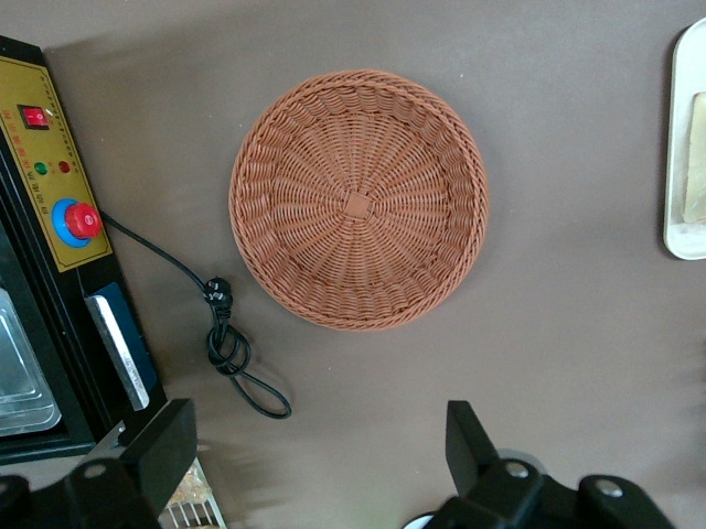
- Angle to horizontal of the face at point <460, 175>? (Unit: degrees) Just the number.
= 63
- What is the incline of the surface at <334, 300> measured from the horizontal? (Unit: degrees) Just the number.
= 55
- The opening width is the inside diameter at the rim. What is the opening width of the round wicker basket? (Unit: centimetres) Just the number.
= 27.3
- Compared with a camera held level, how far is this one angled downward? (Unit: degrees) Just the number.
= 74
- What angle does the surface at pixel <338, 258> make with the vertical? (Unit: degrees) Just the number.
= 88
